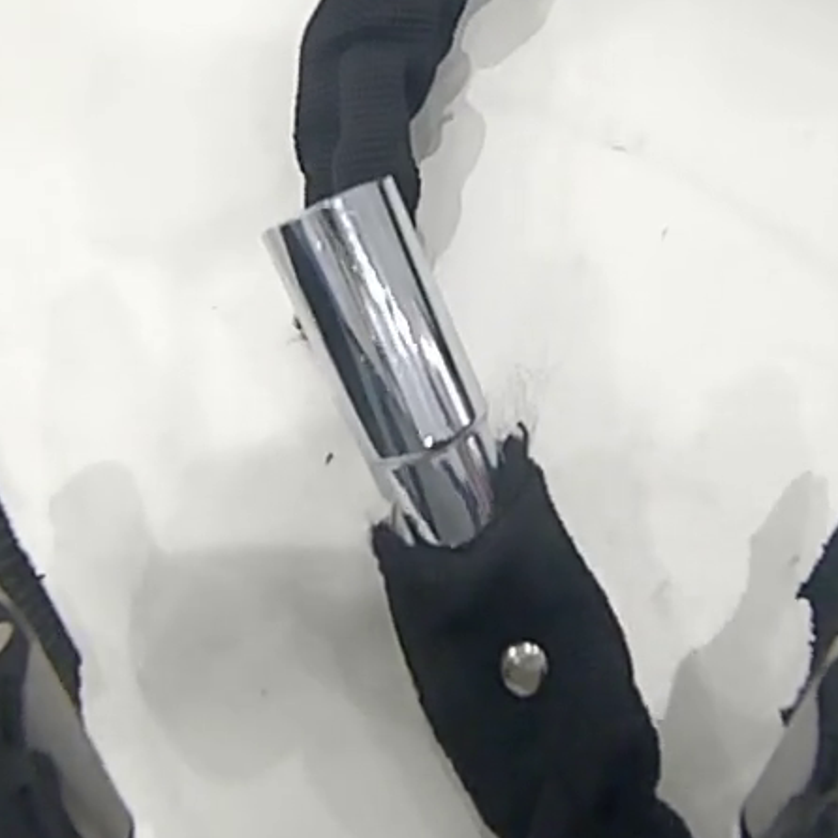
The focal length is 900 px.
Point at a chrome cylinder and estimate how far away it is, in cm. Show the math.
Location: (352, 262)
Endpoints: (326, 200), (465, 543)
Apparent span = √((465 - 326)² + (543 - 200)²) = 370 px
Physical span ≈ 4.7 cm
Distance from the camera = focal length × physical span / apparent span = 900 × 4.7 / 370 = 11.4 cm
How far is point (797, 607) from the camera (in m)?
0.136
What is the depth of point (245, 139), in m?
0.168
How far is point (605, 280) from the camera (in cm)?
15.3
